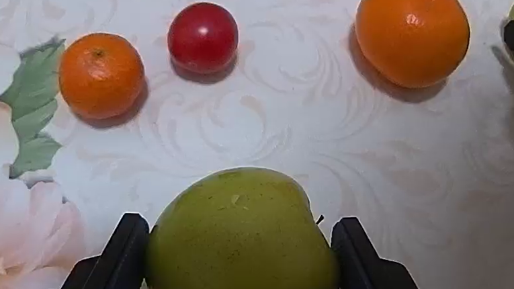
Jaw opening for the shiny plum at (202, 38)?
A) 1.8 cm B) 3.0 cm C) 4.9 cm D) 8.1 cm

B

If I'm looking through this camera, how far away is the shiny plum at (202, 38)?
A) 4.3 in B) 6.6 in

B

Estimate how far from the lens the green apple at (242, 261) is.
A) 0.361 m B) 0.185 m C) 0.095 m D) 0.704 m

C

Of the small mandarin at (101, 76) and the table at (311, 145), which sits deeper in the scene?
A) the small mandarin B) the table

B

